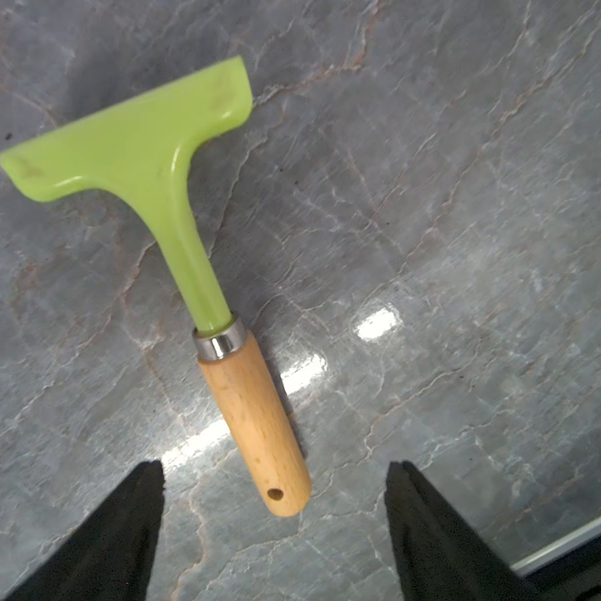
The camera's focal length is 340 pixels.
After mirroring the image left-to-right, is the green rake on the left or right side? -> Right
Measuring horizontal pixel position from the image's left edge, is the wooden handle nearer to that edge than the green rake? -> No
